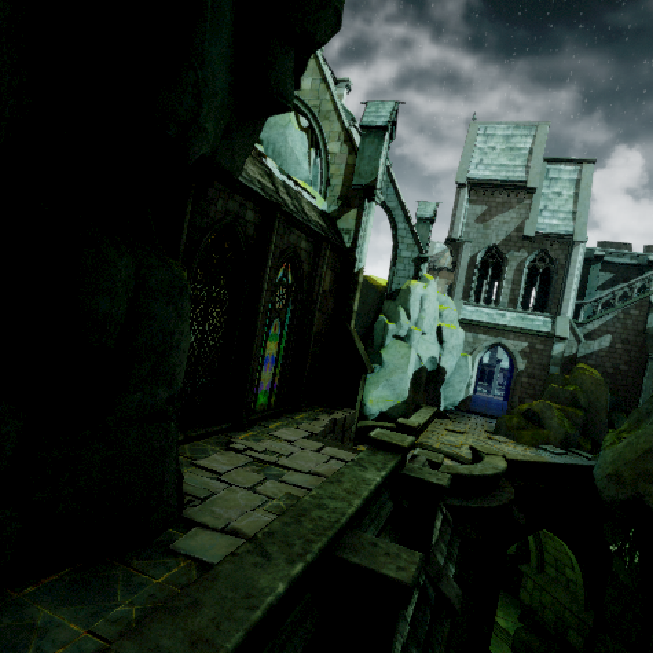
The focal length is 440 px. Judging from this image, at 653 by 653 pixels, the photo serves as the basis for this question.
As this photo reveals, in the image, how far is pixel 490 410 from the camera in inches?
1260

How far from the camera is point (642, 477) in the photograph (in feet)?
48.1

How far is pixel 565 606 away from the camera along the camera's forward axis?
18958 mm

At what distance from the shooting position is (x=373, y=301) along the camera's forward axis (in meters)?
29.1

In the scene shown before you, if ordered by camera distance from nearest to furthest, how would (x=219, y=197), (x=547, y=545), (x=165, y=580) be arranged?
(x=165, y=580) < (x=219, y=197) < (x=547, y=545)

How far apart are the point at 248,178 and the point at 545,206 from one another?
2669cm

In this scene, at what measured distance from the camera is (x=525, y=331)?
28.9 metres

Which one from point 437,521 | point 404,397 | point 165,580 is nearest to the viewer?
point 165,580

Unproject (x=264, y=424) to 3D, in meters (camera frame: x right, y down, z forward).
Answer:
(-1.70, 2.67, 12.10)

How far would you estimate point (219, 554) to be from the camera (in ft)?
18.0

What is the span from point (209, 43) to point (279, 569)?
511 centimetres

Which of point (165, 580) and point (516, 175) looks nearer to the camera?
point (165, 580)

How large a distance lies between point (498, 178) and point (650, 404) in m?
19.1

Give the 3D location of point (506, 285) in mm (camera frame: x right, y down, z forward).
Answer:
(12510, -2872, 30346)

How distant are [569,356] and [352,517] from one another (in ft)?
90.8

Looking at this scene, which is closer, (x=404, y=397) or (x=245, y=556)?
(x=245, y=556)

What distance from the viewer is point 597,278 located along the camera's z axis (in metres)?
31.0

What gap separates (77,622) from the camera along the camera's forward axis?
415cm

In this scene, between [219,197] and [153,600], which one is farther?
[219,197]

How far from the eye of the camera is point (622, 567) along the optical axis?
1616 cm

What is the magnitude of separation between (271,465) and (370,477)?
2.64m

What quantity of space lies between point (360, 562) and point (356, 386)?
1058 centimetres

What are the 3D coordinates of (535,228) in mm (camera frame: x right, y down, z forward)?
(14132, -6611, 29494)
